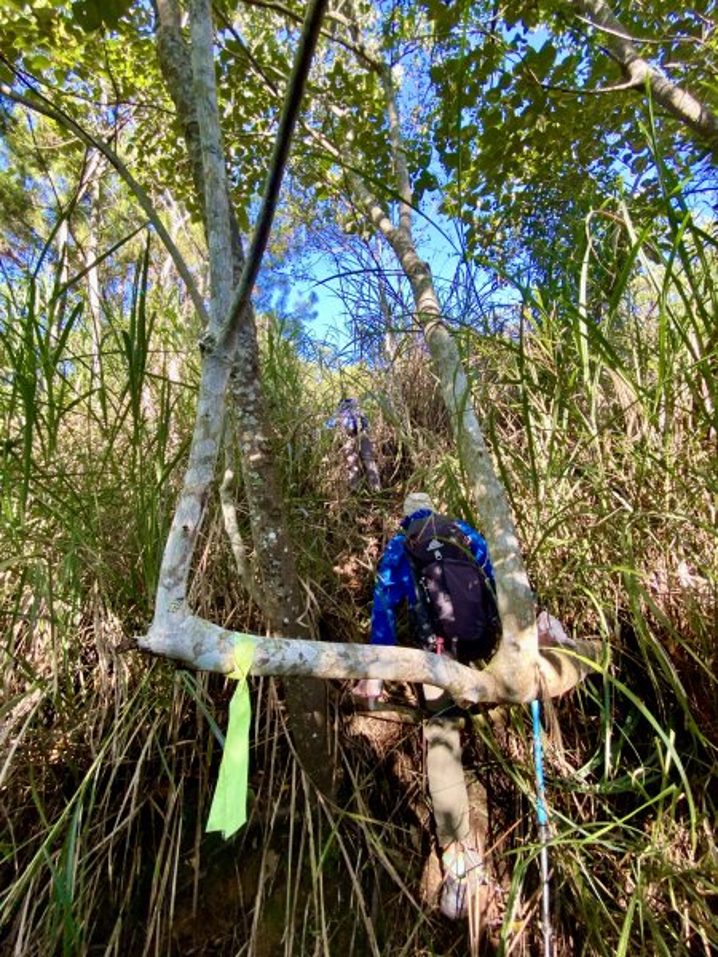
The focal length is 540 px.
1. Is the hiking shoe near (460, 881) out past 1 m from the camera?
Yep
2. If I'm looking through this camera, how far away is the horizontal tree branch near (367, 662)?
1.04 m
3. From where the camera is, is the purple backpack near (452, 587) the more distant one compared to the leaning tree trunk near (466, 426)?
Yep
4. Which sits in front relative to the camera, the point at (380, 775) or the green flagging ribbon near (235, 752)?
The green flagging ribbon near (235, 752)
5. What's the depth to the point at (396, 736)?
1.96 m
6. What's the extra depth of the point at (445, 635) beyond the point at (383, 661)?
0.89 m
